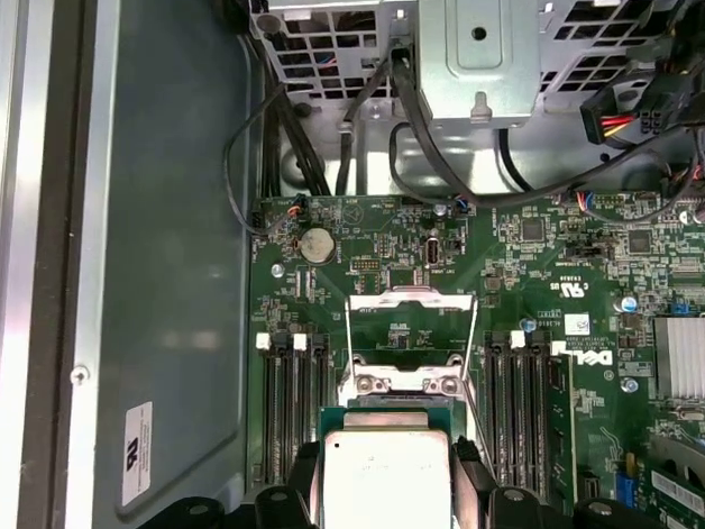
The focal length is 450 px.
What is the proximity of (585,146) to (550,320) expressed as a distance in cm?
10.9

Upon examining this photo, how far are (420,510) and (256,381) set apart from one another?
0.133 m

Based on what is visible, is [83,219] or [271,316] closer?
[83,219]

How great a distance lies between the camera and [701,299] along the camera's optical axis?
0.790 ft

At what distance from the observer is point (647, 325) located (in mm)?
242

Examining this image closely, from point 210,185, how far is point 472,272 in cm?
14.7

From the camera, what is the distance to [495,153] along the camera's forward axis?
27.3cm

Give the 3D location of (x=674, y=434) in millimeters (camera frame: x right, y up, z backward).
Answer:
(172, -91, -234)

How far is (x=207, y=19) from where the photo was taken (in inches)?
8.17

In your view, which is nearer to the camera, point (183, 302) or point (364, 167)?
point (183, 302)

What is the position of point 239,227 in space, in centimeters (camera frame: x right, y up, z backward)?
(-6.4, 2.1, -25.2)

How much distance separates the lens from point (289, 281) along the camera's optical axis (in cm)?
26.0

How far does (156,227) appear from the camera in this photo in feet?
0.528

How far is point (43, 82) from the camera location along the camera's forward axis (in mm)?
118

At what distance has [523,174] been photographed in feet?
0.882

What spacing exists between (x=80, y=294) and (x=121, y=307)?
0.028 metres

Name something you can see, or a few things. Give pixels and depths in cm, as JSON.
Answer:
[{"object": "metal drive cage", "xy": [478, 56], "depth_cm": 18.1}, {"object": "heatsink", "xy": [680, 357], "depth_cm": 23.0}, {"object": "cpu cover", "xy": [411, 299], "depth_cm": 25.0}]

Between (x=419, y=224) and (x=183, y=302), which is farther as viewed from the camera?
(x=419, y=224)
